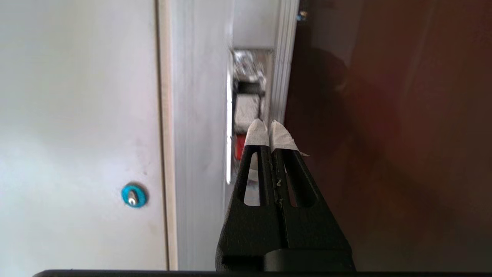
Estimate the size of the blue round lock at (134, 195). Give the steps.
Real span ≈ 3.1 cm
Edge pixels: (126, 185), (142, 206)
Apparent span = √((142 − 126)² + (206 − 185)²) = 26 px
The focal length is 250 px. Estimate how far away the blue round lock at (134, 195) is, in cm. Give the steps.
Distance from the camera = focal length × real span ÷ apparent span = 250 × 3.1 ÷ 26 = 29.8 cm
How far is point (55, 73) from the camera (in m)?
0.259
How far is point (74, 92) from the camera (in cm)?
26.4
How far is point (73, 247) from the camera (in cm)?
34.3
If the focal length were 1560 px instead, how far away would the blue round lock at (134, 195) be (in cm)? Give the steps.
Distance from the camera = focal length × real span ÷ apparent span = 1560 × 3.1 ÷ 26 = 186.0 cm
